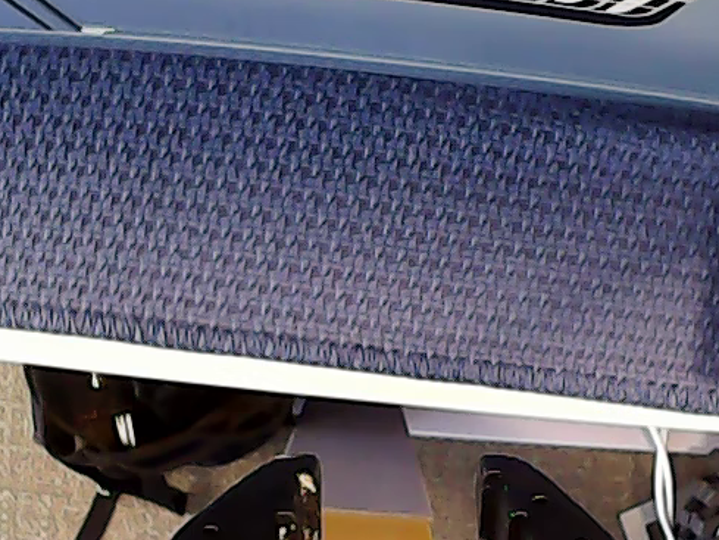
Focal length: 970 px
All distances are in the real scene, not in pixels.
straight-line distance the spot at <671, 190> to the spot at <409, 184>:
0.079 meters
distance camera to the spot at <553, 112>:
0.285 meters
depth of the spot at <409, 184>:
0.286 meters
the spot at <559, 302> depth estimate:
0.290 meters
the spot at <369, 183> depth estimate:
0.286 meters
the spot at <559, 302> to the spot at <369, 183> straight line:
0.067 meters
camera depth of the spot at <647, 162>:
0.286 meters
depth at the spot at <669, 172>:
0.286 meters
